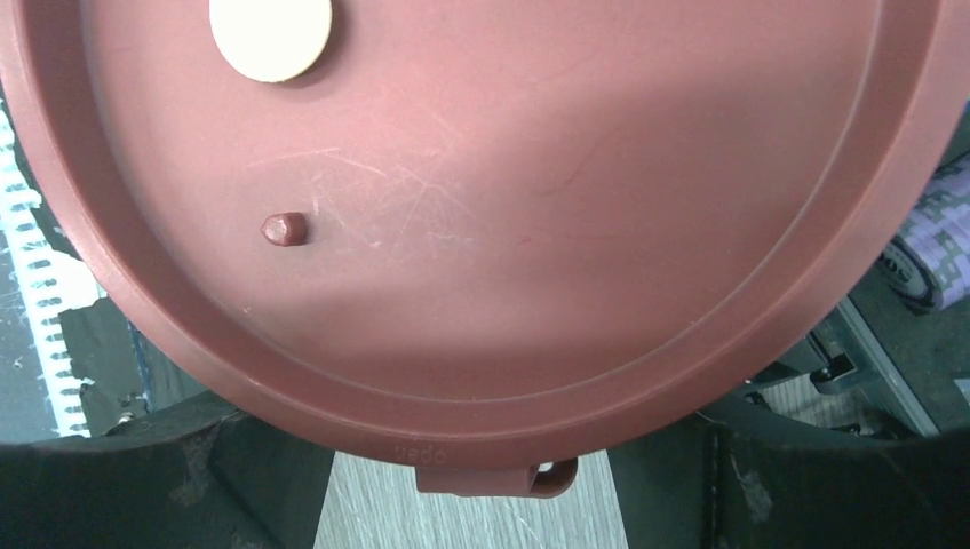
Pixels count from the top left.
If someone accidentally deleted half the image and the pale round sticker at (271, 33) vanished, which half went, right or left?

left

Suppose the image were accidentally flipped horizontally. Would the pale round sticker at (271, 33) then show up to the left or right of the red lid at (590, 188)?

right

